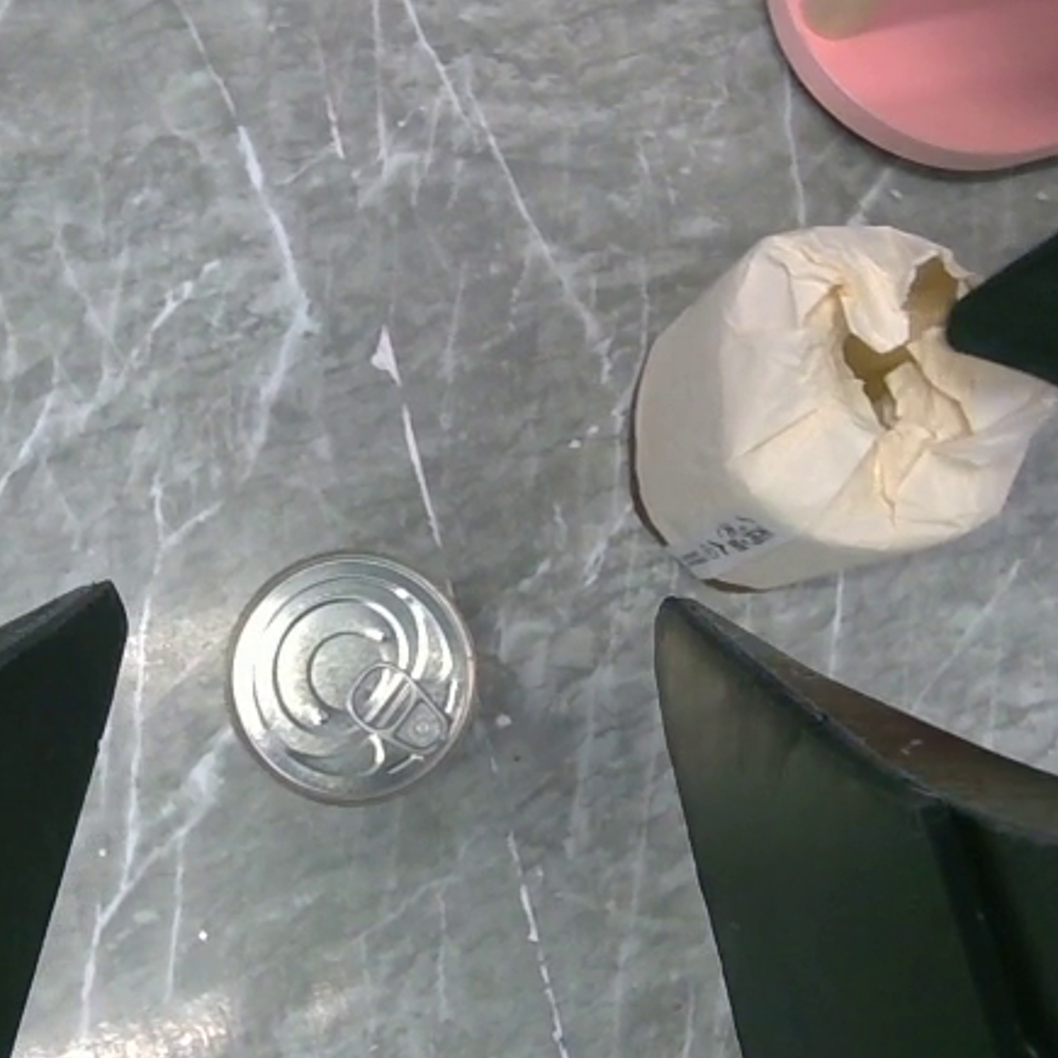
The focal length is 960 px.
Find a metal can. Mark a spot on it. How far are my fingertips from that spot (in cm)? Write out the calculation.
Where the fingertips would meet: at (384, 615), depth ~ 14.9 cm
Metal can: at (353, 655), depth ~ 28.3 cm
Ahead = object depth - fingertip depth = 28.3 - 14.9 = 13.4 cm
Right of the fingertips ~ -1.4 cm
Down from the fingertips ~ 2.8 cm
Total distance = sqrt(ahead**2 + right**2 + down**2) = sqrt(13.4**2 + (-1.4)**2 + 2.8**2) = 13.8 cm
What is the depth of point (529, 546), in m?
0.404
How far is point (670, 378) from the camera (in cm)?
35.5
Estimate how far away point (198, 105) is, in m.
0.427
